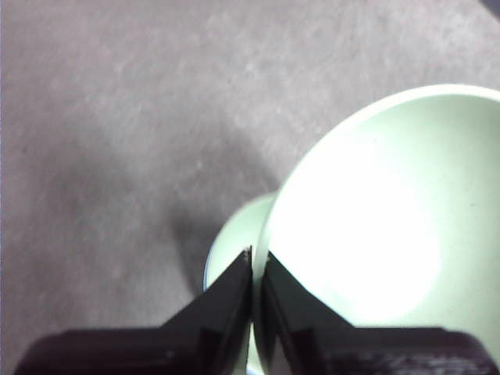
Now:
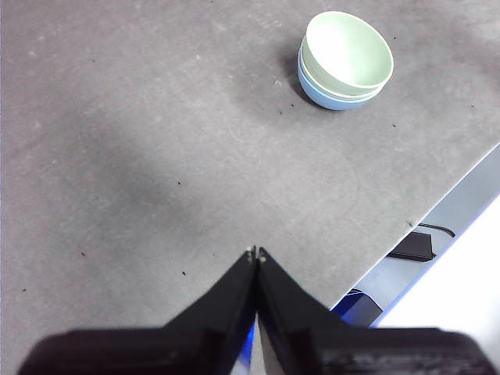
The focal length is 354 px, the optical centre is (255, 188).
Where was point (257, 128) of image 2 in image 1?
hidden
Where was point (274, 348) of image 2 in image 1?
on the gripper
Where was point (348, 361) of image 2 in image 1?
on the gripper
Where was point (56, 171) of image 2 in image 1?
out of view
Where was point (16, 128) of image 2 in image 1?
out of view
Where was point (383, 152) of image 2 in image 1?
hidden
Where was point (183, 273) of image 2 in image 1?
out of view
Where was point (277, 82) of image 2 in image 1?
hidden
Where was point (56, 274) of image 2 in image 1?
out of view
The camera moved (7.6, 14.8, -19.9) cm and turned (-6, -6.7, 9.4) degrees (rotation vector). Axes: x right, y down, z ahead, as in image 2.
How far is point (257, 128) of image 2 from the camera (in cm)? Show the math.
Same point in image 1: hidden, so can't triangulate
Depth ≈ 53.5 cm
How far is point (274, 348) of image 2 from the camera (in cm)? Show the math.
Same point in image 1: it moves with the camera, so can't triangulate
Depth ≈ 8.9 cm
